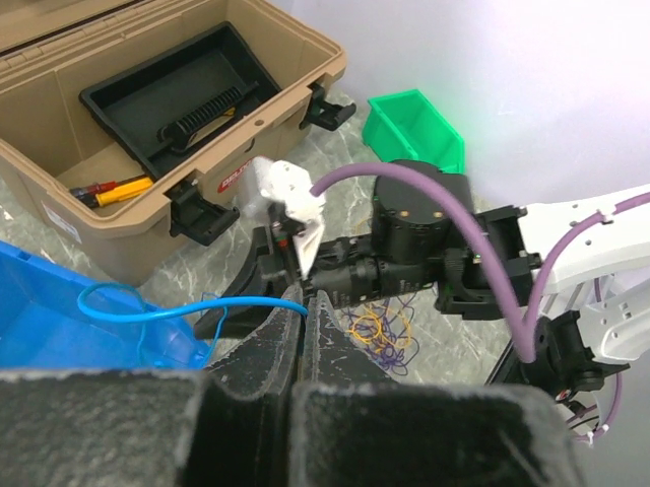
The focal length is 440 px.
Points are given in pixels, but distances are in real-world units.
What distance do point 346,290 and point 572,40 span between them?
1.768 ft

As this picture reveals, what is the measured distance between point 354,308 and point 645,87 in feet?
1.64

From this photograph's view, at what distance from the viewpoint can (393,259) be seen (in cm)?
32.5

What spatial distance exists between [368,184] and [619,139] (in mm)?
384

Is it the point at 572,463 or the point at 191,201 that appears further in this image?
the point at 191,201

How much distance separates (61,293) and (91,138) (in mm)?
252

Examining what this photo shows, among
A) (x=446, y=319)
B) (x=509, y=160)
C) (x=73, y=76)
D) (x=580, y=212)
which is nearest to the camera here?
(x=580, y=212)

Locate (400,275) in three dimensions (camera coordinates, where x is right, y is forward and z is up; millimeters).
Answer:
(58, 338, -25)

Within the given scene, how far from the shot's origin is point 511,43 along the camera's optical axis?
2.185ft

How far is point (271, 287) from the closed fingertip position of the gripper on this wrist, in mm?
165

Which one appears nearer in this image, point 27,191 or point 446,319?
point 27,191

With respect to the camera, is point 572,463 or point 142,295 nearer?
point 572,463

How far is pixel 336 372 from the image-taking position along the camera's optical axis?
3.10 inches

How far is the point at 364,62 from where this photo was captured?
2.801 feet

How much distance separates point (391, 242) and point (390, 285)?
51 mm

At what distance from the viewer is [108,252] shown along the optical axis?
48.0 cm

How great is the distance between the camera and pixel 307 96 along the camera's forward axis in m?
0.58

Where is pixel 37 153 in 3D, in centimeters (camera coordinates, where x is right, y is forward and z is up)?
(-36.3, 55.1, 11.3)

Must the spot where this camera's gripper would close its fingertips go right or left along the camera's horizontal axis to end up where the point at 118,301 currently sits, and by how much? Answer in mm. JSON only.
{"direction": "left", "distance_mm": 200}

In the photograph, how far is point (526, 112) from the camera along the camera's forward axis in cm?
70.9

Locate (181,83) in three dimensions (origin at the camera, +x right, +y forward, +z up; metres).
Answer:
(-0.218, 0.666, 0.243)

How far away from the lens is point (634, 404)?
0.64m

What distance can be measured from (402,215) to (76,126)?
49.8 cm

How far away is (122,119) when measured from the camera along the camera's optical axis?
60.1 cm

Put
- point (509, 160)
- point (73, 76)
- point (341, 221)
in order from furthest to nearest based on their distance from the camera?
point (509, 160), point (341, 221), point (73, 76)

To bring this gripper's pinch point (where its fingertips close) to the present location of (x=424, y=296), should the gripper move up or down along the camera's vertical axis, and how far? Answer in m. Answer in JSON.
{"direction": "down", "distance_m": 0.062}

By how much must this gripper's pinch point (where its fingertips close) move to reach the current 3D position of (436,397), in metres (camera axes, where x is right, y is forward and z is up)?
(0.013, -0.116, 0.007)
